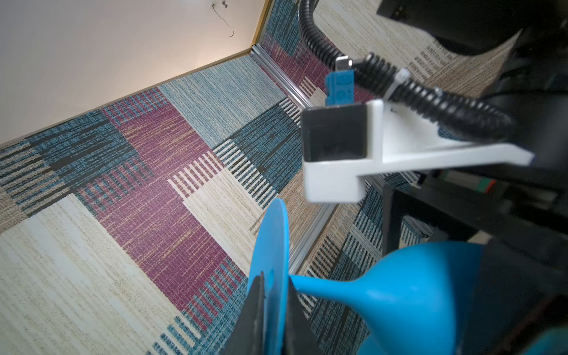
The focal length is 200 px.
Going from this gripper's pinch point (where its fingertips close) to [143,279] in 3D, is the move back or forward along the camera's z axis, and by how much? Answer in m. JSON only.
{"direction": "forward", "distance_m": 0.290}

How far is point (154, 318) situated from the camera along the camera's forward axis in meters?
0.372

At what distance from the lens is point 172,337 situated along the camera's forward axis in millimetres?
374

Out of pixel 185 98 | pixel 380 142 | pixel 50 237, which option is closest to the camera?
pixel 380 142

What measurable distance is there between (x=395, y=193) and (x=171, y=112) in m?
0.551

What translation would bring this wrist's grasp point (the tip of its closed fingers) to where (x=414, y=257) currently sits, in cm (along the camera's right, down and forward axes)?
(7.9, -0.7, 1.5)

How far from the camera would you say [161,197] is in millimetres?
448

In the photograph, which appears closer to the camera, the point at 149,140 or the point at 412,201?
the point at 412,201

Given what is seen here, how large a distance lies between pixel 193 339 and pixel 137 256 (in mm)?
186

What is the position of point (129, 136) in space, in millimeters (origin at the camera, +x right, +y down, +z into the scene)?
(-333, -76, 463)

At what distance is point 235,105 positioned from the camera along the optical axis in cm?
64.2

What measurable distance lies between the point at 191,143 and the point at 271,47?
481 millimetres

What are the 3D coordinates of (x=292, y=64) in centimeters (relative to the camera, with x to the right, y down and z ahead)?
(7.4, -37.2, 73.5)

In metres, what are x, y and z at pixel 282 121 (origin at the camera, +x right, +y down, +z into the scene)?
(0.036, -0.168, 0.710)

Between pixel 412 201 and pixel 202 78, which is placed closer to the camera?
pixel 412 201

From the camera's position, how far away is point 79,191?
0.387 metres

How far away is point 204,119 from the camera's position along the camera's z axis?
22.51 inches

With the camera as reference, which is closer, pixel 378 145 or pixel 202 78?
pixel 378 145

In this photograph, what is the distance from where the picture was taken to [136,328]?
0.356m

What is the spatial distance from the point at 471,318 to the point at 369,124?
0.086 m

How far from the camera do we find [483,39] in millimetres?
100

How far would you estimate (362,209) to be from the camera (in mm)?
719

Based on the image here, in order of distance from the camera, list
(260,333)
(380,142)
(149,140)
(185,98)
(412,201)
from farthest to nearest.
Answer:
(185,98)
(149,140)
(412,201)
(380,142)
(260,333)

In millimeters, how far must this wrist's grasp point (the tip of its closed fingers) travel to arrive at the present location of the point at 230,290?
414

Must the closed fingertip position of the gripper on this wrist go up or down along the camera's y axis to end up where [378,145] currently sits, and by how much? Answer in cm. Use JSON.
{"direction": "up", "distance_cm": 6.2}

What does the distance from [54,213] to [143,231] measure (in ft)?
0.482

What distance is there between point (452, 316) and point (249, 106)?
25.81 inches
